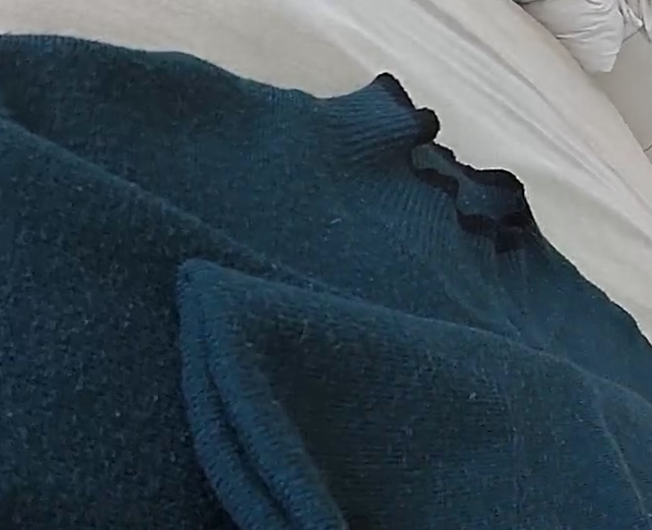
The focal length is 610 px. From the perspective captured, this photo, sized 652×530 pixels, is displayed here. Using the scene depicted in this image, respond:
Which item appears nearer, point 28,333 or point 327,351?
point 28,333

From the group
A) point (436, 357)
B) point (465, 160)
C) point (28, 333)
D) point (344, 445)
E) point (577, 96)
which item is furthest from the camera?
point (577, 96)

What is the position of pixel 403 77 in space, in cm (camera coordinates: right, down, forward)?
(4.2, -10.4, 31.8)

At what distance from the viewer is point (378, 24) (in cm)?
35.9

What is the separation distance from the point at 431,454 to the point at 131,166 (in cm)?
9.5

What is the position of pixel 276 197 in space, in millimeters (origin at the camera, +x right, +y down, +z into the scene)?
(-13, -19, 164)

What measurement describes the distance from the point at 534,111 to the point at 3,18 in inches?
19.24

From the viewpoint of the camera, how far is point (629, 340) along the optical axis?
298 mm

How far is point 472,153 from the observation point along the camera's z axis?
0.320m

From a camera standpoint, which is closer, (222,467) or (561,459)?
(222,467)

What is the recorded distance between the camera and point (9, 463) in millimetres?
75

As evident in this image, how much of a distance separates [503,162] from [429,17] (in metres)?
0.199

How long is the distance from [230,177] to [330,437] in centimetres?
7.4

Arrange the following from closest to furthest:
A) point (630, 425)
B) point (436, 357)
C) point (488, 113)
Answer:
point (436, 357) → point (630, 425) → point (488, 113)

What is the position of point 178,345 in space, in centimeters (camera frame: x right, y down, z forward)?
(-2.7, 1.5, 10.9)

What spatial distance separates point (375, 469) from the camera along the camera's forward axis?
4.71 inches

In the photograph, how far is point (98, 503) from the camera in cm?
8.2

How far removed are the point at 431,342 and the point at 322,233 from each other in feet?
0.146

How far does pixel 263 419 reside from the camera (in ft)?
0.335

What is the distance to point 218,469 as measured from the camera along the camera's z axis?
0.318 feet

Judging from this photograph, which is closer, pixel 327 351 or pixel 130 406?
pixel 130 406

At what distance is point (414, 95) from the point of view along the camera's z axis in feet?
1.023

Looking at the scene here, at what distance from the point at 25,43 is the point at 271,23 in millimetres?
141
